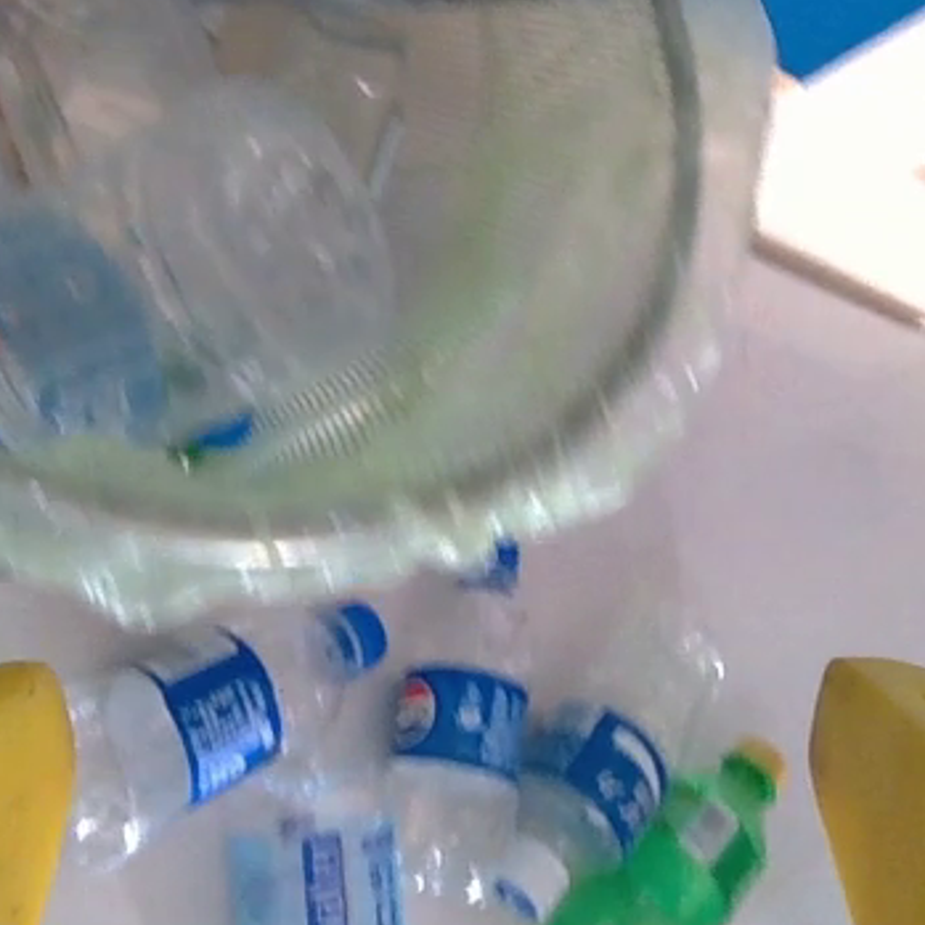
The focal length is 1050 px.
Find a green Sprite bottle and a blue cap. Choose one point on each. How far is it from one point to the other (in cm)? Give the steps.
Green Sprite bottle: at (661, 910), depth ≈ 46.7 cm
Blue cap: at (353, 621), depth ≈ 45.1 cm
Difference in the image plane ≈ 19.4 cm
Depth difference = 46.7 - 45.1 = 1.6 cm
Total distance = √(difference in the image plane² + depth difference²) = √(19.4² + 1.6²) = 19.5 cm
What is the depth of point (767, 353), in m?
0.723
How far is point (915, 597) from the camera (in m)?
0.731
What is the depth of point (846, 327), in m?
0.787
